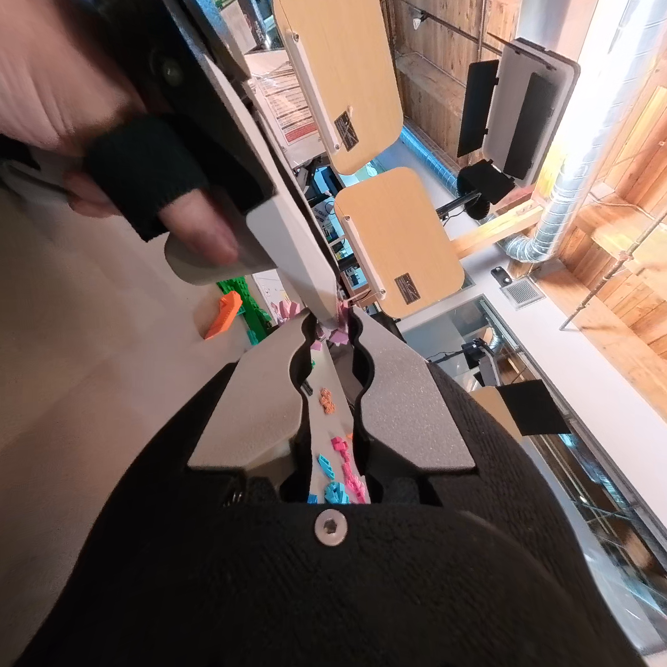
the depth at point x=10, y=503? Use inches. Roughly 3.2 in.
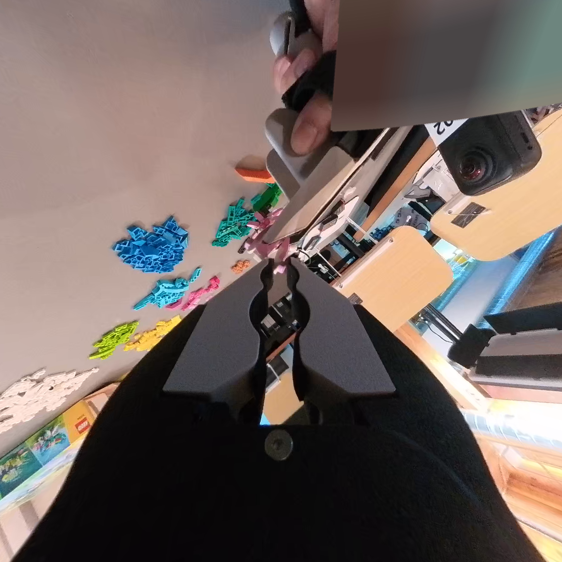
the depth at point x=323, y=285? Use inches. Roughly 4.3 in.
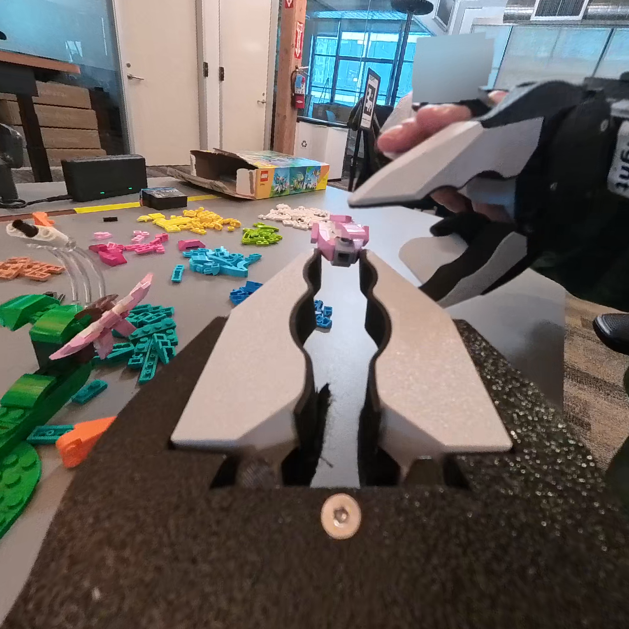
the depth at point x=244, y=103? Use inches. Roughly 178.0 in.
